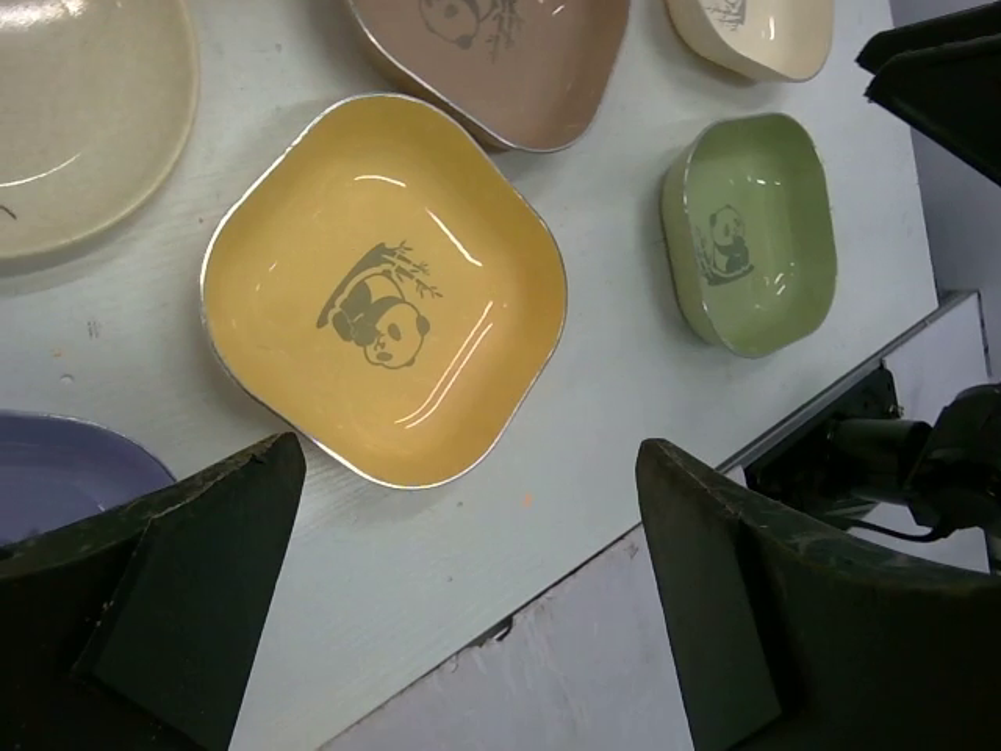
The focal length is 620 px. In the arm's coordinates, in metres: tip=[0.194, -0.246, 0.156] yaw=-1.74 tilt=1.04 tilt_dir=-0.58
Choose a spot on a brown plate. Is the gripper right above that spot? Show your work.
Brown plate: at (520, 66)
Spot straight below the gripper: (303, 428)
Gap right in the picture ≈ 0.109 m
Gap up in the picture ≈ 0.188 m
Picture right, in the arm's axes = (cos(yaw), sin(yaw)) = (cos(-1.74), sin(-1.74)) = (-0.168, -0.986)
Picture up, in the arm's axes = (-sin(yaw), cos(yaw)) = (0.986, -0.168)
Move = gap right × picture right + gap up × picture up = 0.109 × (-0.168, -0.986) + 0.188 × (0.986, -0.168) = (0.167, -0.139) m
Target = tip + move = (0.194, -0.246) + (0.167, -0.139) = (0.361, -0.385) m
Length of the move = √(0.167² + (-0.139)²) = 0.217 m
Lined up (within 0.02 m)? 0.217 ≥ 0.02, so no
